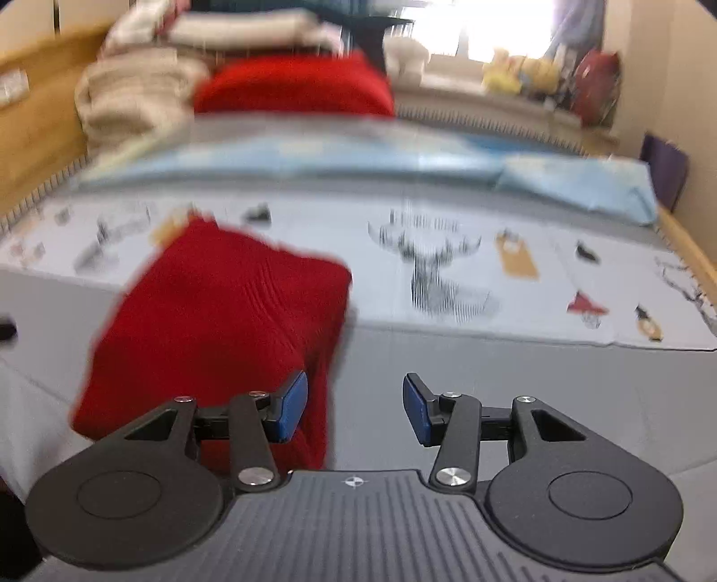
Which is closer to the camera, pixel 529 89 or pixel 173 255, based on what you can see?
pixel 173 255

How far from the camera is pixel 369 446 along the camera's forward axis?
287mm

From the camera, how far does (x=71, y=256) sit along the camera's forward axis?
50.5 centimetres

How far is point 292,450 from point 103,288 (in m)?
0.460

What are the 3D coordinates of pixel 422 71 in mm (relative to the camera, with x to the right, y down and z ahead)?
(276, -949, 1135)

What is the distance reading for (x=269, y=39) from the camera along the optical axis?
2.392 ft

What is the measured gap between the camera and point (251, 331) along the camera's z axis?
0.835 feet

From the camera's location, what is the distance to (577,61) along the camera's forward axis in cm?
112.2

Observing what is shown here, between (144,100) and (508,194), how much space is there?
3.635 ft

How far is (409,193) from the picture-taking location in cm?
66.3

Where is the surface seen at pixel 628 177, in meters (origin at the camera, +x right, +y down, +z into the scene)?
(0.756, -0.343, 0.655)

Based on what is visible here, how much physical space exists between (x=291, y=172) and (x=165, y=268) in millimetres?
498

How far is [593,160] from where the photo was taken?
2.313 ft

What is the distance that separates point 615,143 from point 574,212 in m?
0.872

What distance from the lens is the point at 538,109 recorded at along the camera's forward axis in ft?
3.482

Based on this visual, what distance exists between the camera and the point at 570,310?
0.415 metres

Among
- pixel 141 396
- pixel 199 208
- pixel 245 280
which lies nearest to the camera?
pixel 141 396

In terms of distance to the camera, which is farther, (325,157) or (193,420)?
(325,157)

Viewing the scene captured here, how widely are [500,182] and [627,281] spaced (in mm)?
363

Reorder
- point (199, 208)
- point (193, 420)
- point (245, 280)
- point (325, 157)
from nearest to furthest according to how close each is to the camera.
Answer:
point (193, 420), point (245, 280), point (199, 208), point (325, 157)

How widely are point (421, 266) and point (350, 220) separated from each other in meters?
0.168

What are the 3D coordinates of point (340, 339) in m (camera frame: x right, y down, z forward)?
(-0.018, 0.043, 0.380)

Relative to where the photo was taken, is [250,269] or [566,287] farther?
[566,287]
